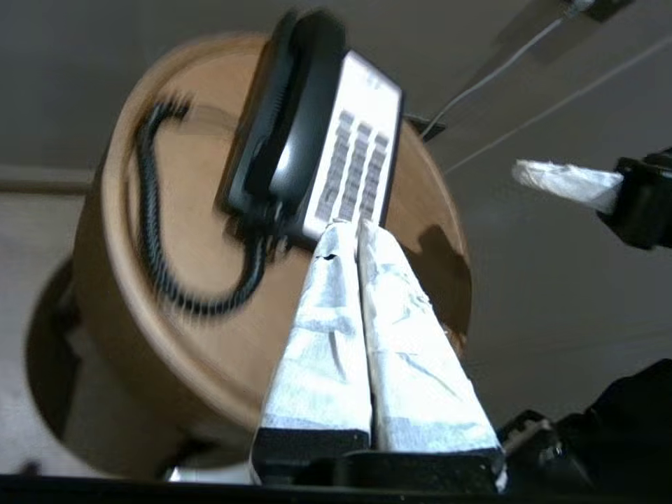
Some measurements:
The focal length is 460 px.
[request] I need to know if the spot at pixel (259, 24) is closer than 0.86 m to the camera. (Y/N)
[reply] Y
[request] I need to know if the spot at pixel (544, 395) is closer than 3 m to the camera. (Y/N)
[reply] Y
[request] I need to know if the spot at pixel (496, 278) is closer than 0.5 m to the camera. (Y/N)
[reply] N
